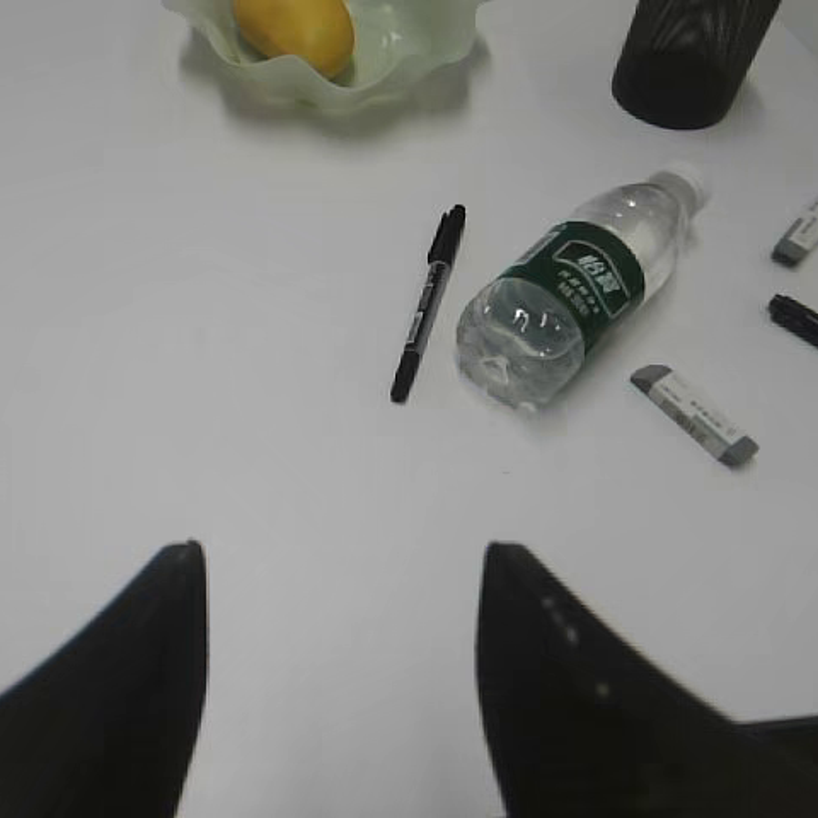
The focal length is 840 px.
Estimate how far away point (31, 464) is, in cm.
38.9
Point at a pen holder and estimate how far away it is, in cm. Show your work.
Pixel: (687, 55)
Edge pixels: (628, 31), (746, 73)
Size in pixels = √((746 − 628)² + (73 − 31)²) = 125 px
Actual size ≈ 7.4 cm
Depth = focal length × actual size ÷ size in pixels = 840 × 7.4 ÷ 125 = 49.7 cm
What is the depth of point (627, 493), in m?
0.39
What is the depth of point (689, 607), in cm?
35.5
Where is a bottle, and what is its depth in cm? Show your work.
Pixel: (532, 328)
Edge pixels: (545, 237), (623, 316)
Size in pixels = √((623 − 545)² + (316 − 237)²) = 111 px
Actual size ≈ 5.2 cm
Depth = focal length × actual size ÷ size in pixels = 840 × 5.2 ÷ 111 = 39.4 cm
